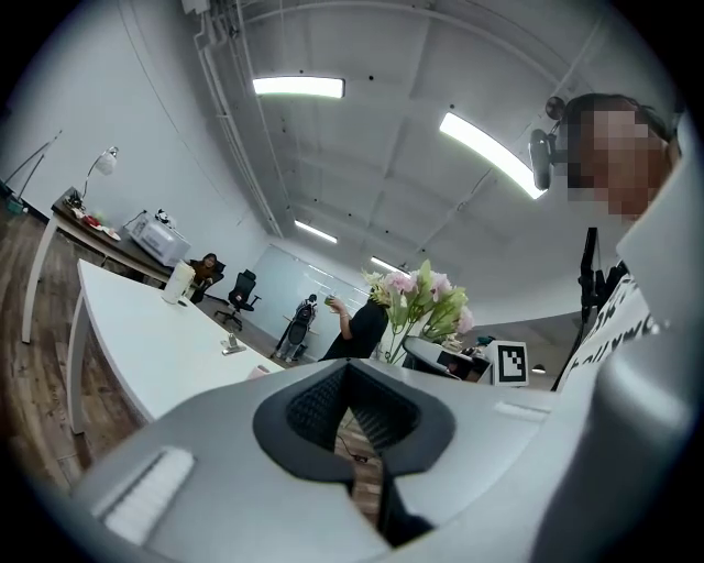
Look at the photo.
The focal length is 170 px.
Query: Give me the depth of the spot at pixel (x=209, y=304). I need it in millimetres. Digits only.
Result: 3299
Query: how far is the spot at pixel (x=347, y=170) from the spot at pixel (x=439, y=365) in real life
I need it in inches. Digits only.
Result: 146.2
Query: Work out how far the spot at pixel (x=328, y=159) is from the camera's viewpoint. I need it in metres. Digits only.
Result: 2.976
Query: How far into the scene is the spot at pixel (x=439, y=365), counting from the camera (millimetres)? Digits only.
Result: 193
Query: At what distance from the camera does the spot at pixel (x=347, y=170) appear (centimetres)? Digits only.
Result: 306.8
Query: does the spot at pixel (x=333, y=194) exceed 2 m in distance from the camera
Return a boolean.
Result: true
